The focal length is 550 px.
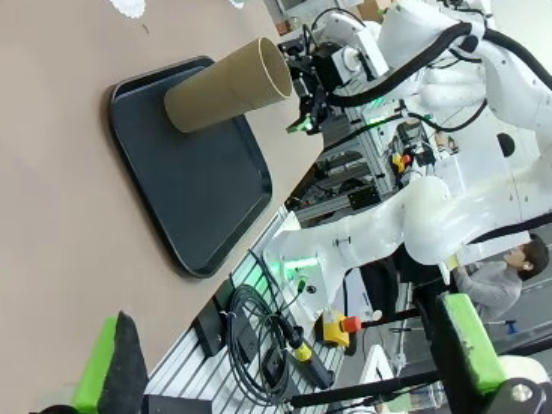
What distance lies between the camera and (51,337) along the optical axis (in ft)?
1.456

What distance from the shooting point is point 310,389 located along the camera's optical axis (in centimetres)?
116.9

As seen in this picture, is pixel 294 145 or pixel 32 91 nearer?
pixel 32 91

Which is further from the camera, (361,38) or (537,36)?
(537,36)

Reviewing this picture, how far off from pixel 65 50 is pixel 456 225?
779mm

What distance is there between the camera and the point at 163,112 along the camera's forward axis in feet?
2.303

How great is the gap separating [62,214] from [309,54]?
48.5 cm

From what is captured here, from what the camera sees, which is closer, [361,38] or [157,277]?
[157,277]

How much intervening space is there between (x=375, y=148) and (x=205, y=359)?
5.952ft

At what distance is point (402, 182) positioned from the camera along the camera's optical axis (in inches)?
107.75

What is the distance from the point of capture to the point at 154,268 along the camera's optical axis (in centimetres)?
60.1

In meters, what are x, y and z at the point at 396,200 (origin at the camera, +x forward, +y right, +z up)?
(1.139, 0.256, 0.010)

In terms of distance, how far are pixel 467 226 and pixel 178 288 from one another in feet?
2.043

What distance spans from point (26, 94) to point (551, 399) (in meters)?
0.518

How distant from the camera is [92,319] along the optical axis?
1.623 feet

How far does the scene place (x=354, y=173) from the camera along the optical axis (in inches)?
111.81

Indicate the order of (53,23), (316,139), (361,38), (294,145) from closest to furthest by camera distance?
(53,23) → (361,38) → (294,145) → (316,139)

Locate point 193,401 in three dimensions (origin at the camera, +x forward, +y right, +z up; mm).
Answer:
(797, -124, -300)

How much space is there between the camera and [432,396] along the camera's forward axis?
1.314m

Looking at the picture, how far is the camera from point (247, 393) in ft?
3.077

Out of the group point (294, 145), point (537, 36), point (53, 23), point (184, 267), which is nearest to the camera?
point (53, 23)

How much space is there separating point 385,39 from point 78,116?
53.0 cm

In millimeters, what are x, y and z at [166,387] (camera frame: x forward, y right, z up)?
(775, -161, -272)
